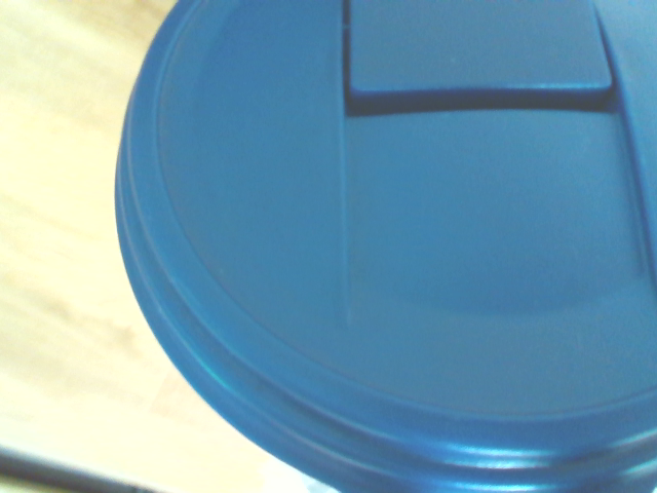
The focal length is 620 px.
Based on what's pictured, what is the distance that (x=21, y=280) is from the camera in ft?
1.189

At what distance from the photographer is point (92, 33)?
0.343 metres

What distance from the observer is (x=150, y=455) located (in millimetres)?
412

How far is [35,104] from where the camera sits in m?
0.343

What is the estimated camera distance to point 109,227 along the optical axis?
36.8 cm

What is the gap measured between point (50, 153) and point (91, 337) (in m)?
0.113

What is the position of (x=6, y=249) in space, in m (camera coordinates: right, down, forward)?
(-0.183, 0.005, 0.355)

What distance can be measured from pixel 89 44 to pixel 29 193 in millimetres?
89

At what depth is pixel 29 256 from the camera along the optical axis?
35.9cm

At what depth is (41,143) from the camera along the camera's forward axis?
347mm

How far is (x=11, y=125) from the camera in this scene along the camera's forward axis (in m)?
0.342

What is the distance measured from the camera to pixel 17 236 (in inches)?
13.97

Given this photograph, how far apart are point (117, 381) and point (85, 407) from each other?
25 millimetres

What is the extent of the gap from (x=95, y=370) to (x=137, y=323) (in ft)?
0.125

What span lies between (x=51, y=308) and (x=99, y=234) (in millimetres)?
52

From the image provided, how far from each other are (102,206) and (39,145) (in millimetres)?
46

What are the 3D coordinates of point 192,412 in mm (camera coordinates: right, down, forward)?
(-90, 113, 412)

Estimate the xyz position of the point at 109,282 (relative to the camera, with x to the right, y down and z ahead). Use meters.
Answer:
(-0.133, 0.025, 0.377)
